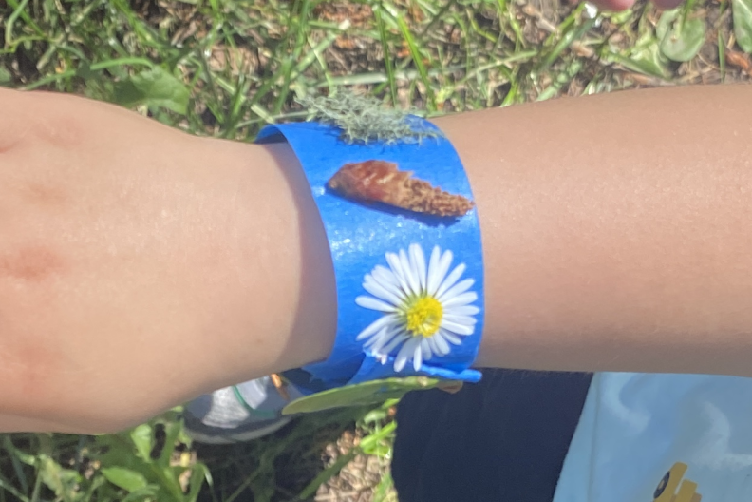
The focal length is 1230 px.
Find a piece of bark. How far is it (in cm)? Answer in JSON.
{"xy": [397, 188], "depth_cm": 23.3}
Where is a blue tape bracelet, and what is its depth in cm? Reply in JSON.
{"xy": [393, 254], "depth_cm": 23.3}
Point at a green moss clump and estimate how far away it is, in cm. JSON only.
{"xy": [363, 117], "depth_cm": 25.0}
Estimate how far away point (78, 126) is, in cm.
25.1
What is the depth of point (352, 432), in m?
0.440
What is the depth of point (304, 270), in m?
0.242
